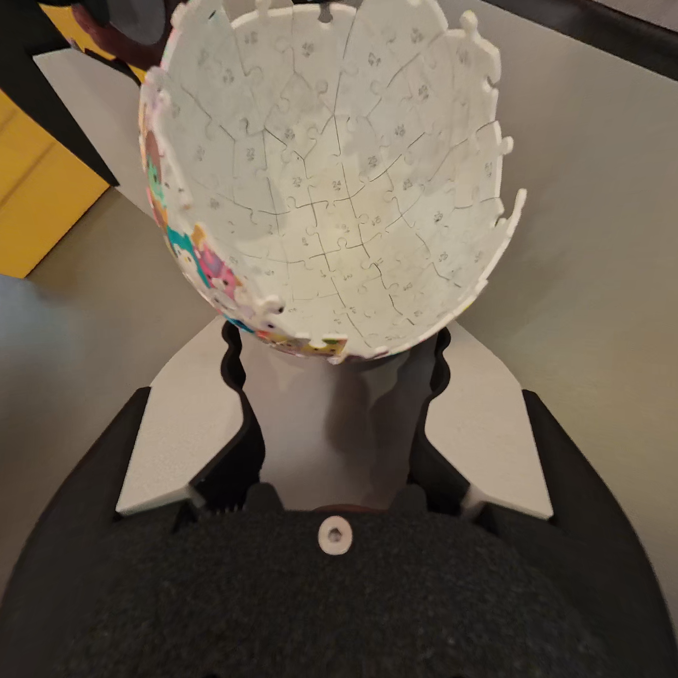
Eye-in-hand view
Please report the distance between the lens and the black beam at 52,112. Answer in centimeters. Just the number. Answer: 10.1
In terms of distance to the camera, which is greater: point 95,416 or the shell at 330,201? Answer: point 95,416
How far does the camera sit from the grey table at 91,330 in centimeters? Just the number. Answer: 25.5
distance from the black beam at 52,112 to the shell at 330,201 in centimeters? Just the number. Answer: 10.5
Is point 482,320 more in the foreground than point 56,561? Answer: Nope
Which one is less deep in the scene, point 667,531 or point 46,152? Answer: point 667,531
